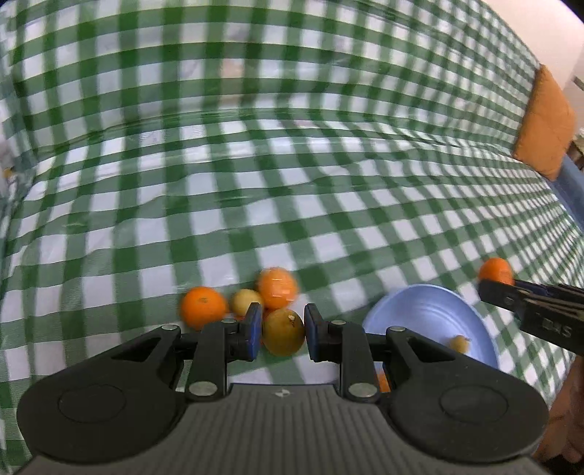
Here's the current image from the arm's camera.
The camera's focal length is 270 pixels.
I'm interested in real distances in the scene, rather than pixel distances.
How far from pixel column 387, row 37 is pixel column 337, row 50? Tell me briefly. -> 0.113 m or so.
Tell me which of pixel column 377, row 48 and pixel column 92, row 166 sits nearer to the lens. Answer in a sentence. -> Pixel column 92, row 166 is closer to the camera.
Does pixel column 318, row 127 fall at a range of less than 0.85 m from the camera? Reply YES or NO. -> YES
